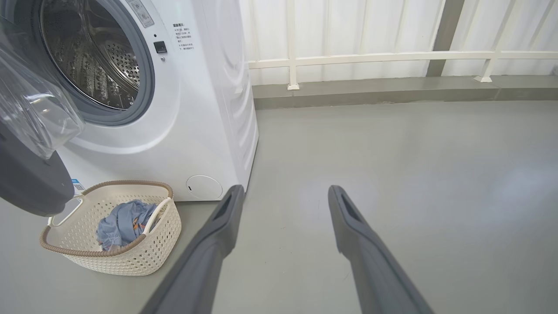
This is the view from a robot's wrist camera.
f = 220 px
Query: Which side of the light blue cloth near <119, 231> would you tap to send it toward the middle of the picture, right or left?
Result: Left
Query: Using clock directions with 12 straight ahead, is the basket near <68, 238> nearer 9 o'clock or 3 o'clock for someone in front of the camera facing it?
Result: 3 o'clock
